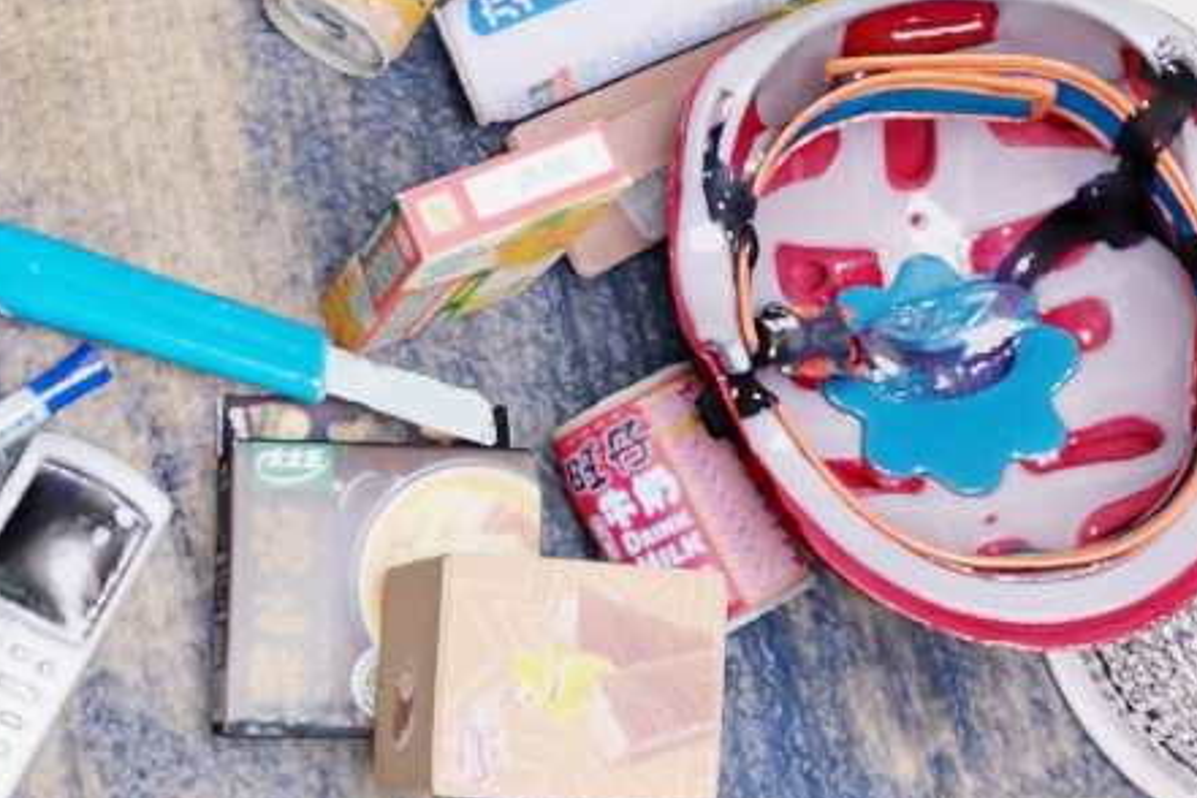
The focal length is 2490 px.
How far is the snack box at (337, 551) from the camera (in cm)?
89.7
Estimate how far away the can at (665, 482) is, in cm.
91.3
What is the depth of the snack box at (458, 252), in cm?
87.6
